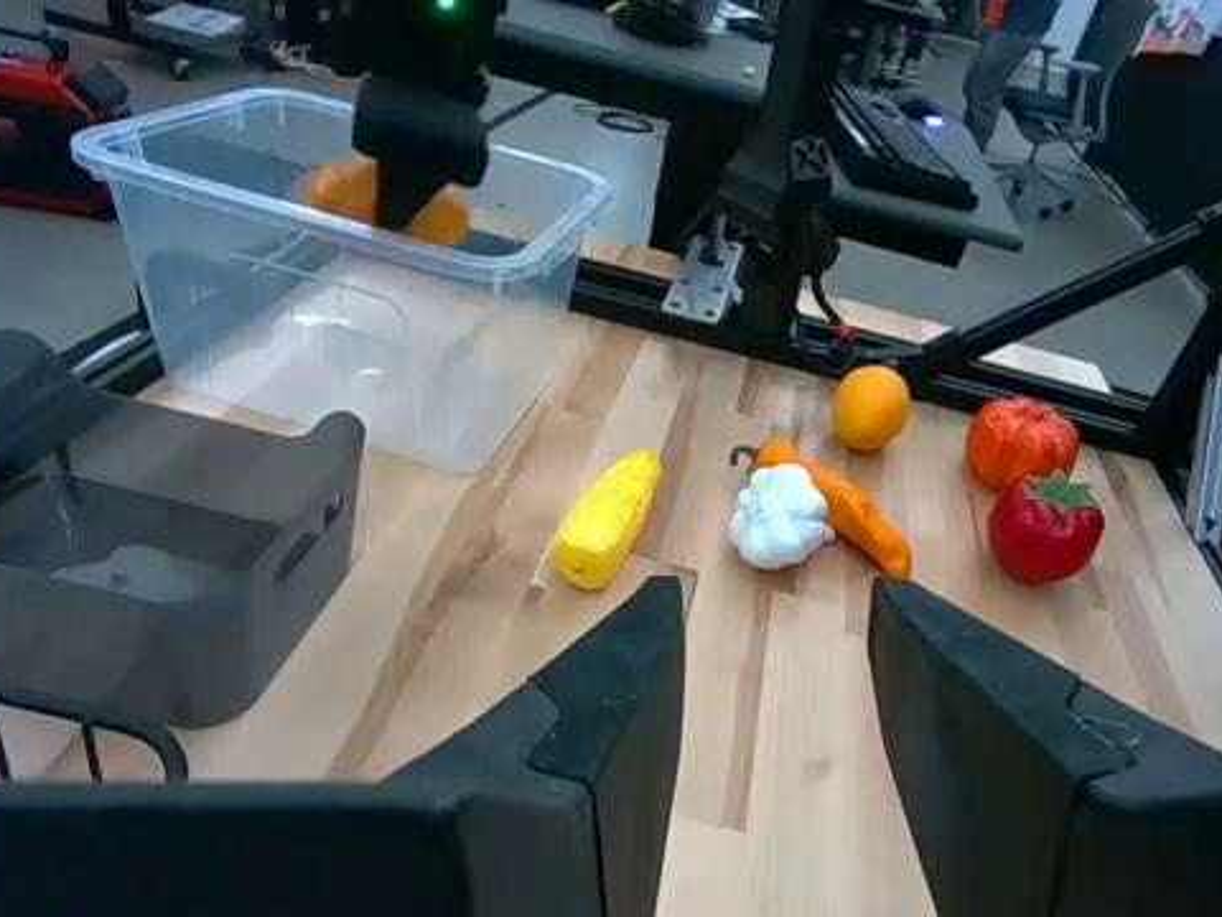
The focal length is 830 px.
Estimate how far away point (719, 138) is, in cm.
96.2
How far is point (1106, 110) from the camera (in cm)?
511.8
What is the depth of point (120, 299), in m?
2.136
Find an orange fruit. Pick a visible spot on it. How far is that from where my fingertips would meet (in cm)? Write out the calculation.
Where the fingertips would meet: at (781, 610), depth ≈ 11.0 cm
Orange fruit: at (869, 398), depth ≈ 60.0 cm
Forward = object depth - fingertip depth = 60.0 - 11.0 = 49.0 cm
Right of the fingertips ≈ 10.9 cm
Down from the fingertips ≈ -6.8 cm
Total distance = √(forward² + right² + down²) = √(49.0² + 10.9² + (-6.8)²) = 50.7 cm
